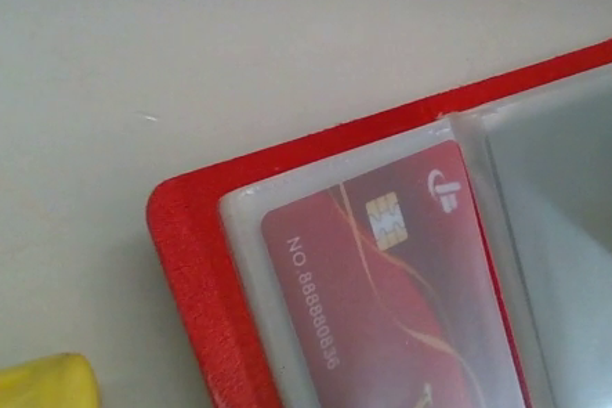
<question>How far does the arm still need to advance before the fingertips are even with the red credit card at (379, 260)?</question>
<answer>Around 27 millimetres.</answer>
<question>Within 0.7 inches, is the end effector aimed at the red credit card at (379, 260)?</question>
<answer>Yes.</answer>
